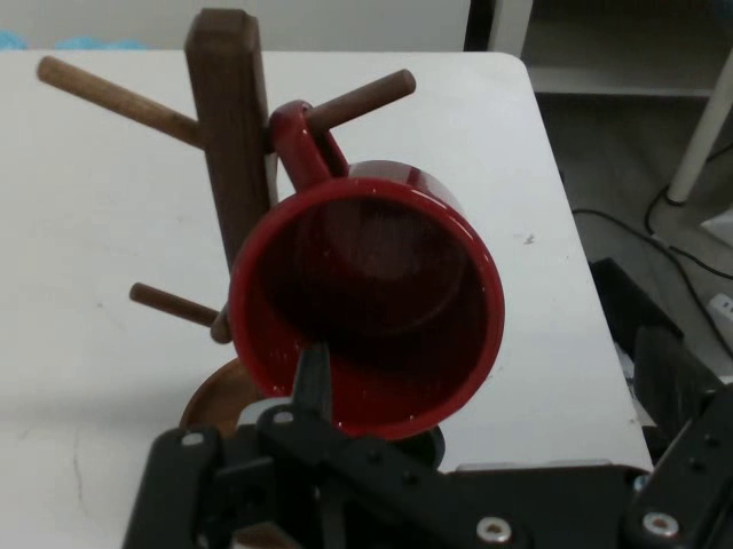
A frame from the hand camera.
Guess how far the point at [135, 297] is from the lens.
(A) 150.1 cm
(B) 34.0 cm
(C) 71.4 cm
(B)
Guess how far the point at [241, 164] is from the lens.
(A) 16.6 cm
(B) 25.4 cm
(B)
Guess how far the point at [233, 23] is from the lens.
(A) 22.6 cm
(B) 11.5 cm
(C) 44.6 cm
(A)
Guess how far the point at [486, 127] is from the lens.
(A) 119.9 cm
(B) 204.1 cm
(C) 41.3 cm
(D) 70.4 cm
(D)
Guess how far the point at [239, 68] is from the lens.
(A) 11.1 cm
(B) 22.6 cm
(B)
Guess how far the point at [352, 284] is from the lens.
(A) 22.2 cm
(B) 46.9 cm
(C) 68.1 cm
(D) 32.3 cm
(D)
